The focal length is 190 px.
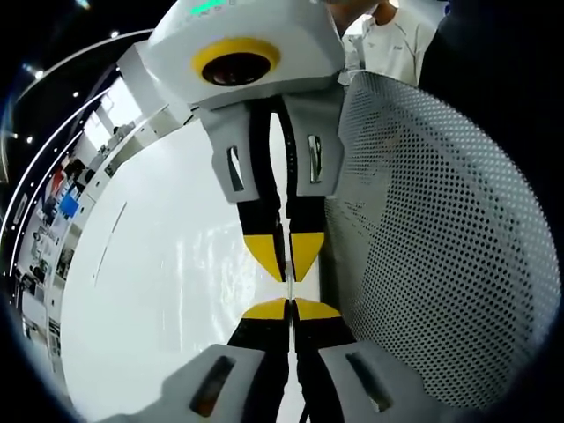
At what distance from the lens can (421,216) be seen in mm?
100

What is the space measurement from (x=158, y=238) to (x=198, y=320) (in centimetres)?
19.2

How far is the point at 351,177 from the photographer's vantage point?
176 millimetres

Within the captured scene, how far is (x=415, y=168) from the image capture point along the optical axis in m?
0.103

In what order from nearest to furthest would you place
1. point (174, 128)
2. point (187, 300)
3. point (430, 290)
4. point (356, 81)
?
point (430, 290), point (356, 81), point (187, 300), point (174, 128)

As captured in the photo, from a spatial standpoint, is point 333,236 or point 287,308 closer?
point 287,308

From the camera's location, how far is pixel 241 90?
0.222ft

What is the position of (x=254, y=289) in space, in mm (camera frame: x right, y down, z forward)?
(-37, 86, 195)

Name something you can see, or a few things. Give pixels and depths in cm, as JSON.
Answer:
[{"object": "white perforated panel", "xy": [441, 247], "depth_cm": 8.2}, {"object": "white table", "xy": [159, 292], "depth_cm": 22.0}]

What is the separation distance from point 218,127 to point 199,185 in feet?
0.948

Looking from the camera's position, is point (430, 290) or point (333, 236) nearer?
point (430, 290)

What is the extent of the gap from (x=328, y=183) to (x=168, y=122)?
13.794ft

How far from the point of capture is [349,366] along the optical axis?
0.044m

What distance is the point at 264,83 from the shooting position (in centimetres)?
6.4

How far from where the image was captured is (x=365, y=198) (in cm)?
15.6

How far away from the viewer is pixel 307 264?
125 mm

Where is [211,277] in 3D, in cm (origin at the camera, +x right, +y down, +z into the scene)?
(-9.8, 8.3, 21.7)

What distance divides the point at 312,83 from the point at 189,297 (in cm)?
25.9
